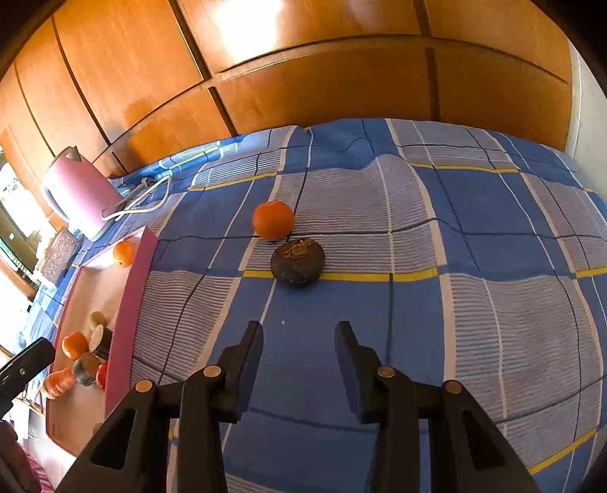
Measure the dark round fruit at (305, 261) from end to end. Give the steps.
Real span ≈ 4.3 cm
Edge pixels: (272, 254), (323, 266)
Apparent span = √((323 − 272)² + (266 − 254)²) = 52 px
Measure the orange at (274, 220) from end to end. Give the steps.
Real span ≈ 3.9 cm
Edge pixels: (253, 226), (293, 215)
Apparent span = √((293 − 253)² + (226 − 215)²) = 41 px
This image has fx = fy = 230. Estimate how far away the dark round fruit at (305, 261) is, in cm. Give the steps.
Depth = focal length × real span ÷ apparent span = 230 × 4.3 ÷ 52 = 19.0 cm
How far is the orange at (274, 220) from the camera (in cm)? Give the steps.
Depth = focal length × real span ÷ apparent span = 230 × 3.9 ÷ 41 = 21.9 cm
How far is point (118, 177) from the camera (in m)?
0.519
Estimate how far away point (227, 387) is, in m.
0.069
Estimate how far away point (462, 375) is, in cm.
10.3
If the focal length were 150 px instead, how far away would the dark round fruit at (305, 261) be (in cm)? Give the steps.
Depth = focal length × real span ÷ apparent span = 150 × 4.3 ÷ 52 = 12.4 cm
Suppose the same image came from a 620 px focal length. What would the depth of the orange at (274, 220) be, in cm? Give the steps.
Depth = focal length × real span ÷ apparent span = 620 × 3.9 ÷ 41 = 59.0 cm
